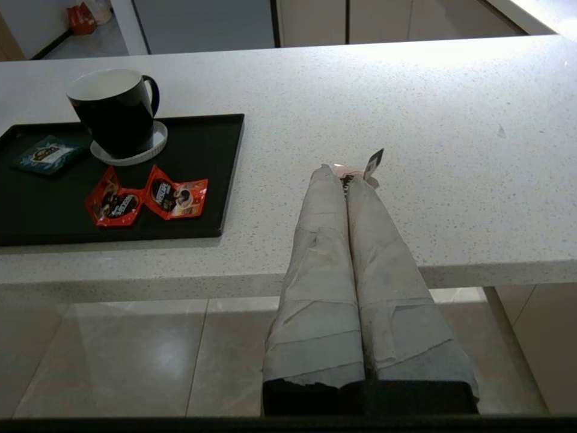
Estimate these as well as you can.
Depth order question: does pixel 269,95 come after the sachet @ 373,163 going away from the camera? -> Yes.
